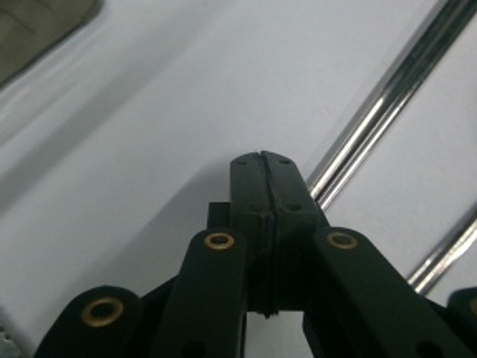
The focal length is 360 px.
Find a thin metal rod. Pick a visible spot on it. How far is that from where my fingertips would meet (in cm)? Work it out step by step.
Where the fingertips would meet: pixel (257, 182), depth ≈ 11.4 cm
Thin metal rod: pixel (365, 130), depth ≈ 12.6 cm
Forward = object depth - fingertip depth = 12.6 - 11.4 = 1.2 cm
Right of the fingertips ≈ 3.9 cm
Down from the fingertips ≈ -1.8 cm
Distance = sqrt(forward^2 + right^2 + down^2) = sqrt(1.2^2 + 3.9^2 + (-1.8)^2) = 4.5 cm
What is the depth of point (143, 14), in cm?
13.1
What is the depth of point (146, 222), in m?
0.108
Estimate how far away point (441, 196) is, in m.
0.121
